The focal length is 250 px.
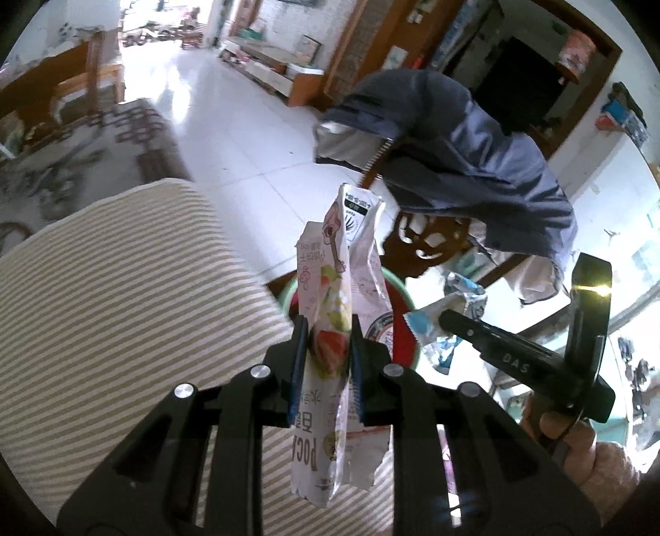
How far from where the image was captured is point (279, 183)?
146.6cm

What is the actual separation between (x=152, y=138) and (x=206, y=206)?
0.21 meters

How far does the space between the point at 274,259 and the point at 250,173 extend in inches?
24.54

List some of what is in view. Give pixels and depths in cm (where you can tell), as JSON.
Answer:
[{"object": "striped tablecloth", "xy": [124, 309], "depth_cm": 19.2}, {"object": "tall pink-and-white snack wrapper", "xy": [342, 289], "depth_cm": 11.7}, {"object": "bin", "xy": [402, 326]}]

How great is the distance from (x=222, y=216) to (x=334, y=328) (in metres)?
1.24

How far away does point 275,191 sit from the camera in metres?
1.42

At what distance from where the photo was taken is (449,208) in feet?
1.51

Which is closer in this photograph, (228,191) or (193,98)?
(228,191)

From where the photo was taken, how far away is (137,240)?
23.5 cm

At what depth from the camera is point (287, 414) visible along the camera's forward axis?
63mm

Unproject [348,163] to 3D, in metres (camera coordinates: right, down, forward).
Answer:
(0.049, -0.242, 0.611)

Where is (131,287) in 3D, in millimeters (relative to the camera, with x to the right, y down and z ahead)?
(-208, 31, 207)

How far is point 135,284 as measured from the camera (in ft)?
0.69

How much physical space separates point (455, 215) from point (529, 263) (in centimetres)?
22.7

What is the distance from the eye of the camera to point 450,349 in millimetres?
202

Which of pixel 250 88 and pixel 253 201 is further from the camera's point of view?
pixel 250 88

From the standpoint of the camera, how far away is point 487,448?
0.134 ft

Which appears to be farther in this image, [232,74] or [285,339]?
[232,74]
